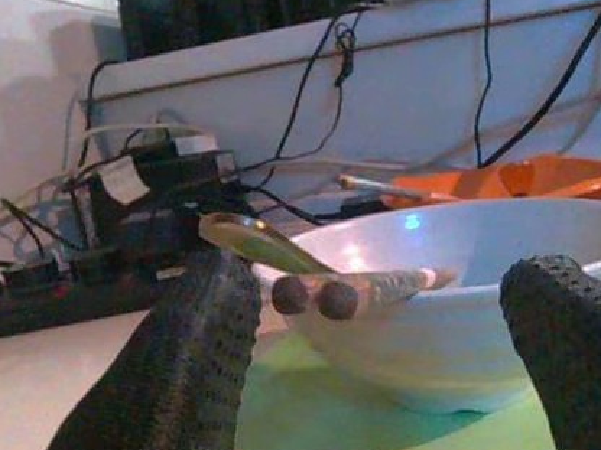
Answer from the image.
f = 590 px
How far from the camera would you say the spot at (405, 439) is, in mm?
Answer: about 207mm
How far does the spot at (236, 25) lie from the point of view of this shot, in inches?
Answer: about 31.1in
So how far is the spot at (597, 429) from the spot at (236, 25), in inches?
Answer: about 31.0in
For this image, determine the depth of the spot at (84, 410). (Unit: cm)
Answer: about 6.7cm
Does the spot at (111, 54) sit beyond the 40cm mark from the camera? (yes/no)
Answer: yes
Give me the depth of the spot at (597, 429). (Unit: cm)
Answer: about 6.9cm
